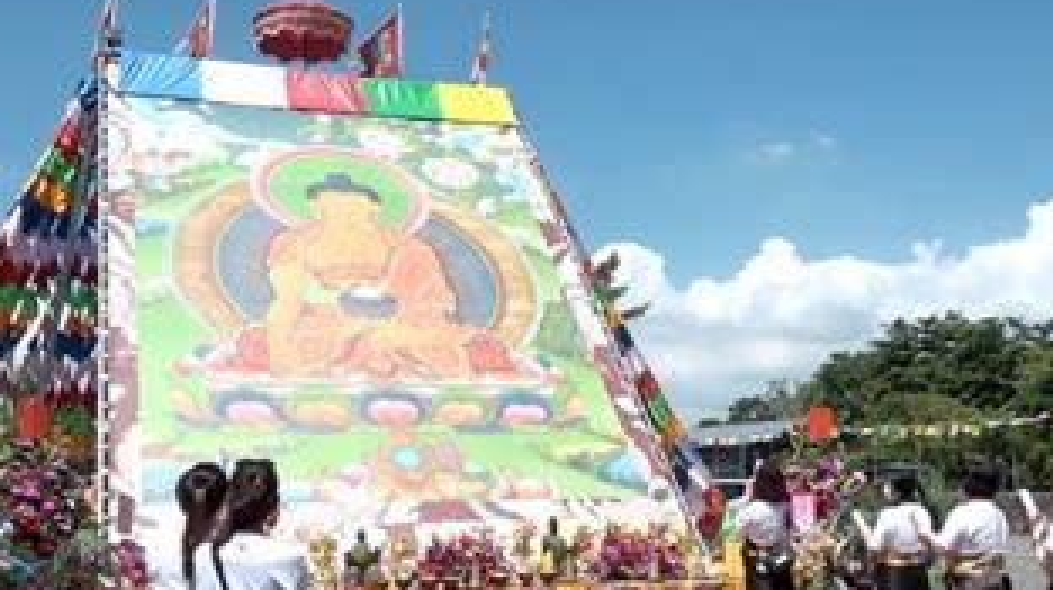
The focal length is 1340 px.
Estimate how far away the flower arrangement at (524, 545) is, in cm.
936.7
